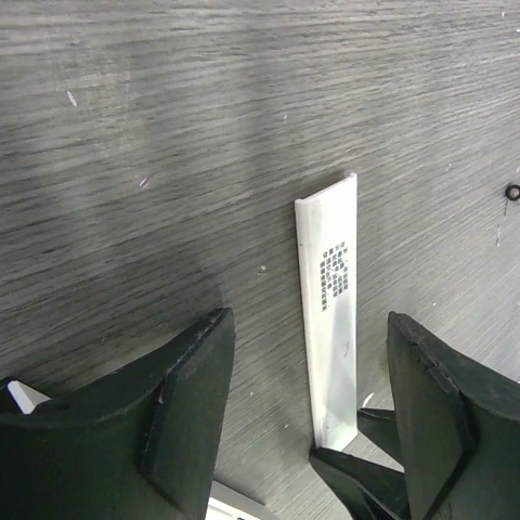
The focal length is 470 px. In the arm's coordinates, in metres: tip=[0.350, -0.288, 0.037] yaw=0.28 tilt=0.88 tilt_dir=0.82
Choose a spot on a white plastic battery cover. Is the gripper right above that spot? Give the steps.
White plastic battery cover: pixel (327, 210)
Spot straight below the gripper: (261, 293)
Gap right in the picture ≈ 0.028 m
Gap up in the picture ≈ 0.024 m
Picture right, in the arm's axes = (cos(yaw), sin(yaw)) = (cos(0.28), sin(0.28)) = (0.961, 0.276)
Picture up, in the arm's axes = (-sin(yaw), cos(yaw)) = (-0.276, 0.961)
Move = gap right * picture right + gap up * picture up = 0.028 * (0.961, 0.276) + 0.024 * (-0.276, 0.961) = (0.020, 0.031) m
Target = tip + move = (0.350, -0.288) + (0.020, 0.031) = (0.370, -0.257) m
Distance to move = sqrt(0.020^2 + 0.031^2) = 0.037 m
Lined up (within 0.02 m)? 0.037 >= 0.02, so no
